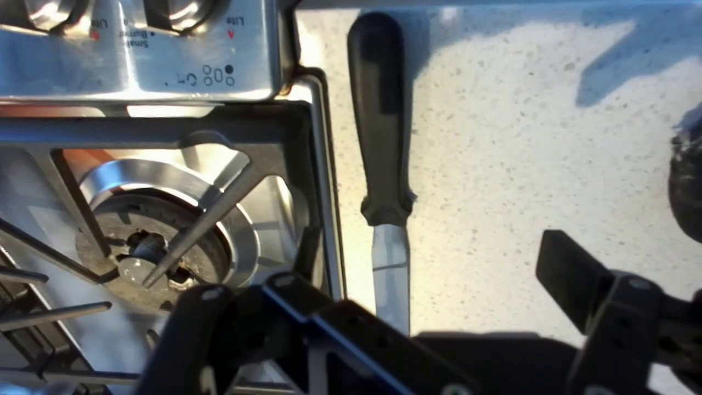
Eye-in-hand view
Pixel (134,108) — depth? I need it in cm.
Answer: about 23.2 cm
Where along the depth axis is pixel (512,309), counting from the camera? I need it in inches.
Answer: about 13.2 in
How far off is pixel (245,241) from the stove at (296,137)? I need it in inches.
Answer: about 6.2 in
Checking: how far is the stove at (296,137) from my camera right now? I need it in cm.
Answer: about 21.8 cm
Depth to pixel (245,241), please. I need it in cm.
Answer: about 34.7 cm
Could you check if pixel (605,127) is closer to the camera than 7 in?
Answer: nope
